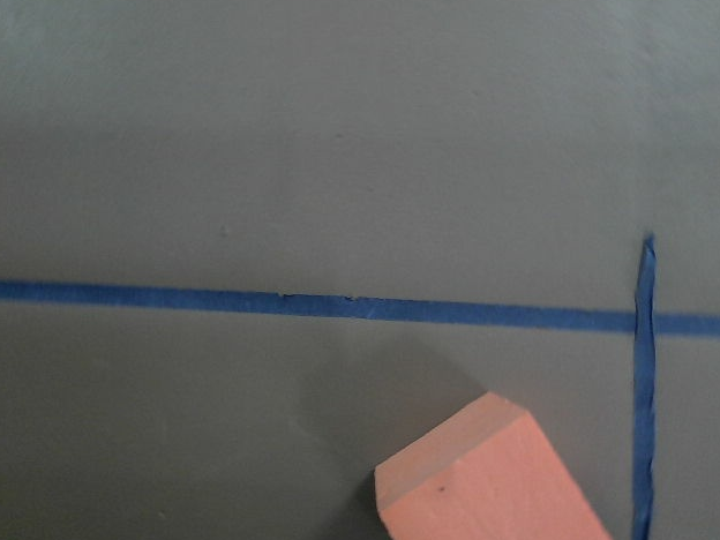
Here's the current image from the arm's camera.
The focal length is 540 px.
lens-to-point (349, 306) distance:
24.2 centimetres
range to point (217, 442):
23.6 centimetres
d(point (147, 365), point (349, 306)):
9.3 centimetres
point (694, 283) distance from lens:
24.8 centimetres
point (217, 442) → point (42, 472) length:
7.7 centimetres
